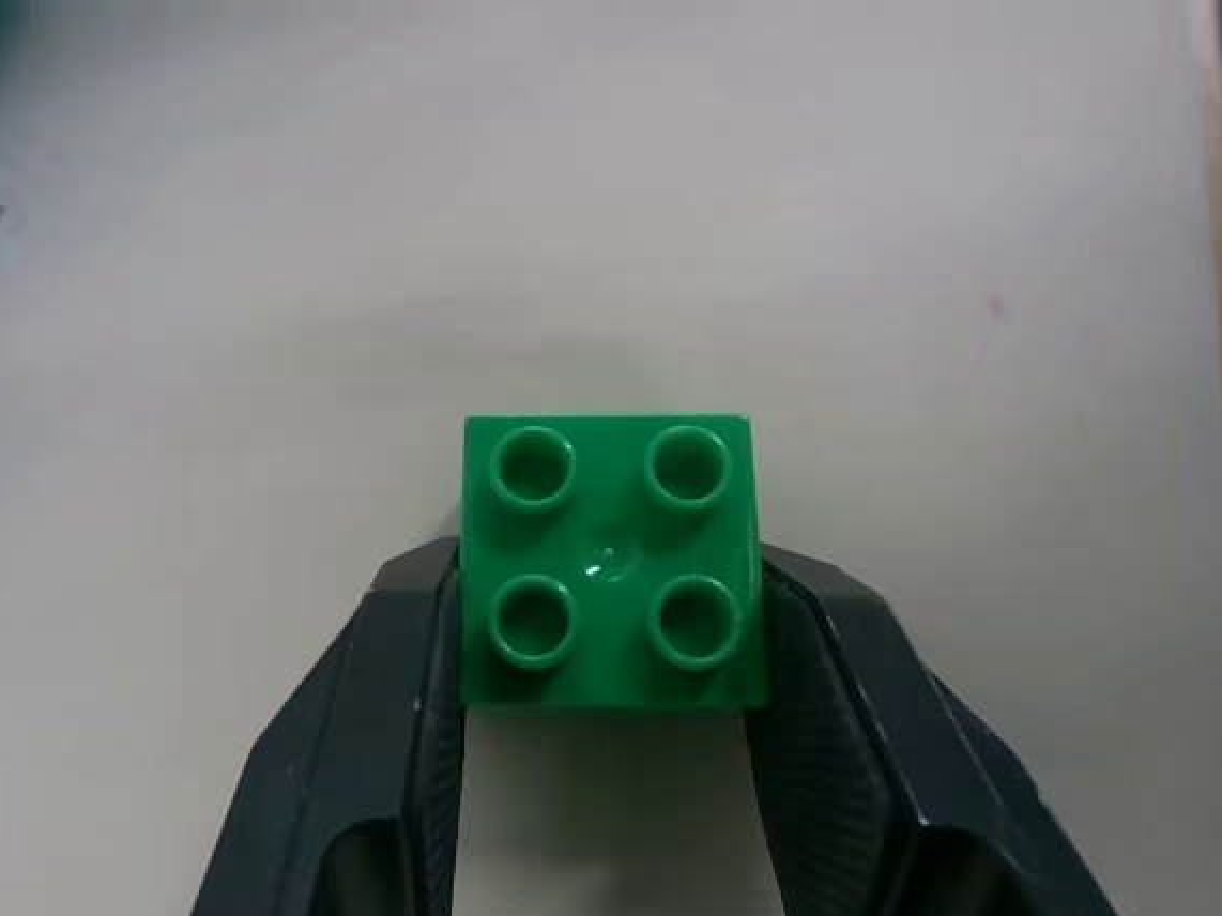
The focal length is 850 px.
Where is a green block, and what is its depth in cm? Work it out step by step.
Pixel: (608, 561)
Opposite edges: (461, 562), (760, 562)
Size in the image = 760 - 461 = 299 px
Real size ≈ 3.1 cm
Distance from the camera = focal length · real size / size in the image = 850 · 3.1 / 299 = 8.8 cm
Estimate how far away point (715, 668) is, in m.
0.09
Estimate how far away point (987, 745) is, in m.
0.06
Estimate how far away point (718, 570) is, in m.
0.09
